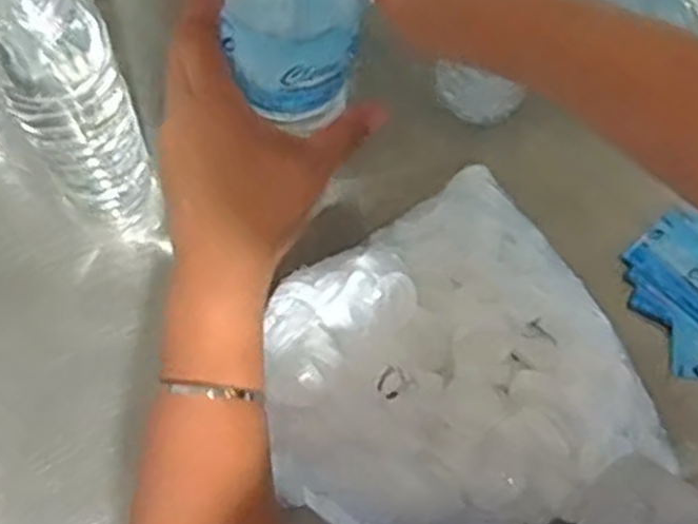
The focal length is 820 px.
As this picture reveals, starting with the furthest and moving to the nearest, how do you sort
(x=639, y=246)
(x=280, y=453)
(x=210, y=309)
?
(x=639, y=246) → (x=280, y=453) → (x=210, y=309)

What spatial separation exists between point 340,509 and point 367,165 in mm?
267

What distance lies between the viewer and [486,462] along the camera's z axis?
0.448 meters

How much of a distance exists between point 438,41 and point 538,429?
0.688 ft

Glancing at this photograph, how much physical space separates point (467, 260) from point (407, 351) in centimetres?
7.2

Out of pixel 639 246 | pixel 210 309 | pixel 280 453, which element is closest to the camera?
pixel 210 309

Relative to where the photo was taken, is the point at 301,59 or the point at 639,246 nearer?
the point at 301,59

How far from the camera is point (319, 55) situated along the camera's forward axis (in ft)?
1.284

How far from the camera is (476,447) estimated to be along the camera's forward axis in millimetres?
450

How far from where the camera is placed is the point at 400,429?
1.438 feet

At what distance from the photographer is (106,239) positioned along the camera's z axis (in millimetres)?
544

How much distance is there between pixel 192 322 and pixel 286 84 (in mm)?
120

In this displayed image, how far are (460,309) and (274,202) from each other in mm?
137

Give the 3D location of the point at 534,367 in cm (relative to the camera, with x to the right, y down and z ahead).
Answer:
(10.2, 6.1, 47.0)

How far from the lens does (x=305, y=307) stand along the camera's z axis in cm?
45.5

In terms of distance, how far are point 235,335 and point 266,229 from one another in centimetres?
5.4

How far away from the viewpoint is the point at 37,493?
1.568 feet

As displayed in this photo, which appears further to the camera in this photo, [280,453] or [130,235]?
[130,235]

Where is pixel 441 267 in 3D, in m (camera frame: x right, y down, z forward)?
(0.051, 0.005, 0.484)

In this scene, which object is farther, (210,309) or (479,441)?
(479,441)

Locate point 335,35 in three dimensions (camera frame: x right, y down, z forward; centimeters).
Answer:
(-0.8, -10.3, 39.0)

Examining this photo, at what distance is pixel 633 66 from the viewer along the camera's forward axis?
0.351 metres

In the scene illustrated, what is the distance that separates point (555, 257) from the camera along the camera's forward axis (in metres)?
0.499
